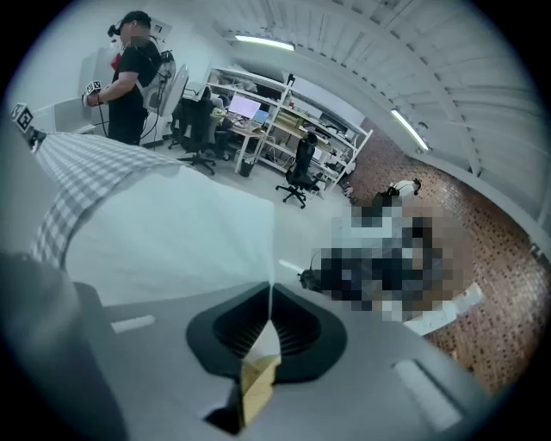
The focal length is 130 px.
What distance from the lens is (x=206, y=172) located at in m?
2.072

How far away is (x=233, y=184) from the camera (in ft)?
7.143
